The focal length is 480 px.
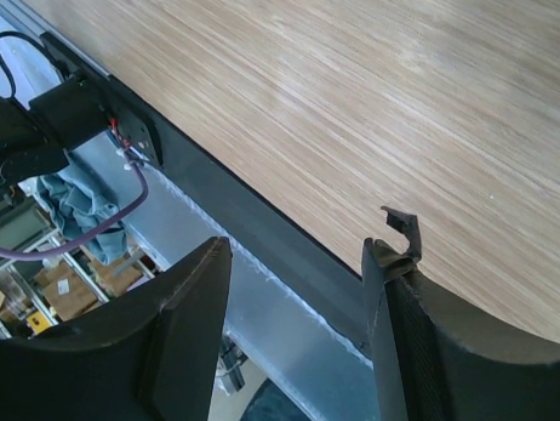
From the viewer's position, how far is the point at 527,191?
7.04 inches

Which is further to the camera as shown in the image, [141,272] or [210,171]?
[141,272]

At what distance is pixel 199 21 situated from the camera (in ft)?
0.912

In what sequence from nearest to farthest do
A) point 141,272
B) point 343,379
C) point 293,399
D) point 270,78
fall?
point 270,78 < point 343,379 < point 293,399 < point 141,272

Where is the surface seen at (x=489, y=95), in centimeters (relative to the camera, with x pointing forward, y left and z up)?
(16.5, -7.5, 4.1)

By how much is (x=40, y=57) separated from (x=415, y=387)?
63.7cm

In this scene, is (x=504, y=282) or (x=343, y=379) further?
(x=343, y=379)

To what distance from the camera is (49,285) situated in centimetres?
385.9

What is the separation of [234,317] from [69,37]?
449 millimetres

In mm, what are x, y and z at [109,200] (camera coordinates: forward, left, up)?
(866, 305, 18)

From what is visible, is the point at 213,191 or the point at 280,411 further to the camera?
the point at 280,411

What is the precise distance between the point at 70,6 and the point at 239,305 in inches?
16.17

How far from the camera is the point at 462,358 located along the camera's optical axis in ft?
0.197

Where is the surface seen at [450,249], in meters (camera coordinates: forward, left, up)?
(0.240, -0.087, -0.020)

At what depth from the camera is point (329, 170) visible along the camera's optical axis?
27.8 cm

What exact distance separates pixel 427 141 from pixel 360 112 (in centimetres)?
3.7

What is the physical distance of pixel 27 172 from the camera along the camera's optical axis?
18.08 inches

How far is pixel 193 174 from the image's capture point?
452mm

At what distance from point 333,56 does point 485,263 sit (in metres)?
0.123

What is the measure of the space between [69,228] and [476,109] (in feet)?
3.074

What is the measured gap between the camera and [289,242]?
1.267ft

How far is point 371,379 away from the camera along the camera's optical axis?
44.7 cm

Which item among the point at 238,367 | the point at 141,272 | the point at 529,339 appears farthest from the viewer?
the point at 141,272
